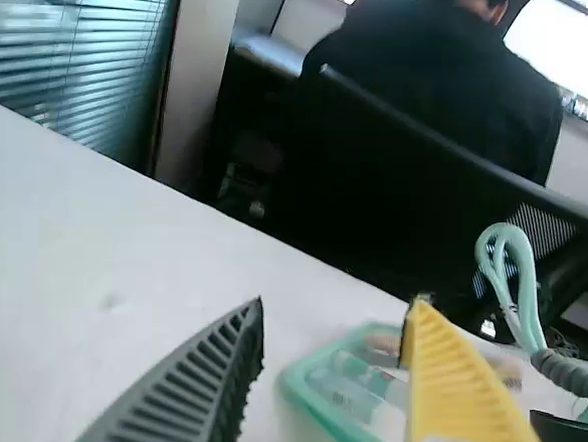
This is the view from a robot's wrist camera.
Tell me if point column 415, row 100 is beyond 100 centimeters from the camera. Answer yes or no.
Answer: no
depth from camera for point column 84, row 230
In cm, please.
Answer: 44.8
distance camera point column 587, row 38
In cm, please.
Answer: 210.1
Not the pixel distance, the real one: how far is point column 487, row 102 from point column 224, row 307 in cm?
Answer: 58.4
What's the range from the camera to point column 224, row 307 in cm?
Answer: 42.0
distance from camera to point column 487, row 102 in cm?
Answer: 75.8
Say which is nearer to the lens: point column 155, row 203 or point column 578, row 436.
Answer: point column 578, row 436
